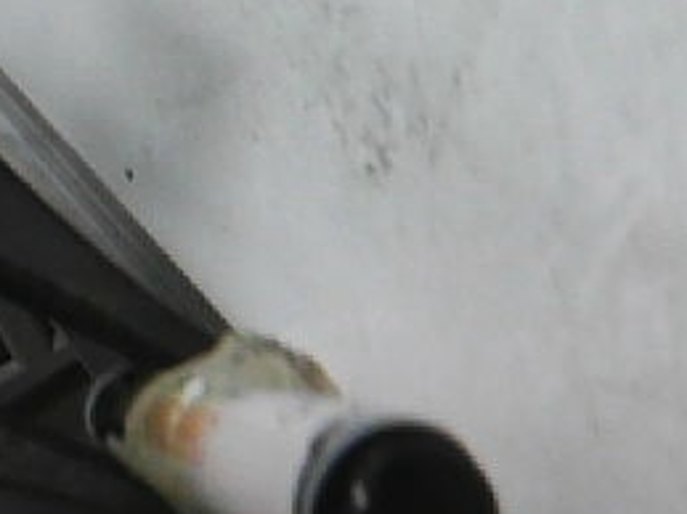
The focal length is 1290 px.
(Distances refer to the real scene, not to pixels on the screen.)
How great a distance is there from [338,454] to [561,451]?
0.408 ft

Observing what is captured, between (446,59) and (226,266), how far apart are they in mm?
76

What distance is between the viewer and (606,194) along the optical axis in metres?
0.222

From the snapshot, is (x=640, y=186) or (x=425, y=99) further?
(x=425, y=99)

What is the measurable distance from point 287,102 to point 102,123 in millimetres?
69

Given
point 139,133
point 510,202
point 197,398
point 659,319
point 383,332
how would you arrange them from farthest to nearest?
point 139,133 → point 383,332 → point 510,202 → point 659,319 → point 197,398

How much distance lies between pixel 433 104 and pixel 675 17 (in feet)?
0.171

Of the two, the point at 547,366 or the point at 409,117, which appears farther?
the point at 409,117

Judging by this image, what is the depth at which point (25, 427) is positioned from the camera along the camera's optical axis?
172mm

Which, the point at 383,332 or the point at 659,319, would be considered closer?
the point at 659,319

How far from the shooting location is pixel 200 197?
0.299 meters

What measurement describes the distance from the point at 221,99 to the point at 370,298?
63 mm

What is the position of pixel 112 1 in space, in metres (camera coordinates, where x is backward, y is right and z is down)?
(-0.322, -0.056, -0.062)

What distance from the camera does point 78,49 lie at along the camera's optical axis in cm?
33.3

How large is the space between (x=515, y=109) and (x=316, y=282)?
61 mm

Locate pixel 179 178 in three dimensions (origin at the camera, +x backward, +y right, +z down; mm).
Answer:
(-304, -38, -18)

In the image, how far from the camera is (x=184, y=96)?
303mm

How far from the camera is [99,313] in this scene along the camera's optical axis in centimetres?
17.4

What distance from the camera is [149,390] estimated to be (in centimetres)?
16.4

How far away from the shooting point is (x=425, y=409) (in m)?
0.250

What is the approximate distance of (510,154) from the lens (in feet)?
0.774

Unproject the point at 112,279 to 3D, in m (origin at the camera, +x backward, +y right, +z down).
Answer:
(-0.175, -0.031, 0.003)

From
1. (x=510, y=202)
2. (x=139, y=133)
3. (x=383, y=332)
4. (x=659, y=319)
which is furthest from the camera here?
(x=139, y=133)
